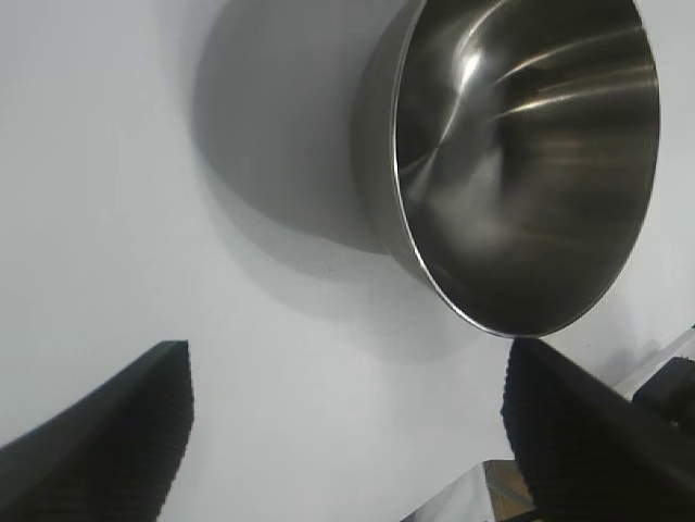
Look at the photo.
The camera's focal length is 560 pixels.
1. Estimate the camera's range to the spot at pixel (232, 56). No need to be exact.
Around 261 mm.
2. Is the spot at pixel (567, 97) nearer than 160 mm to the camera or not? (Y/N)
N
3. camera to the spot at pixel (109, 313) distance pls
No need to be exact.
The depth is 256 mm.
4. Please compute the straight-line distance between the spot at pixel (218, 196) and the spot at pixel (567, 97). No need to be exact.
Somewhere around 194 mm.
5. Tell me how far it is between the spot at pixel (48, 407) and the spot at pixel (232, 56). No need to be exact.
About 181 mm.
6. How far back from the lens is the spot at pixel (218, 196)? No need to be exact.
Maybe 273 mm.
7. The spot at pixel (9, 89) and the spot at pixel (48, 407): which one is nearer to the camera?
Going with the spot at pixel (9, 89).
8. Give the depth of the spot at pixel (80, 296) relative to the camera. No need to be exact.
247 mm from the camera.
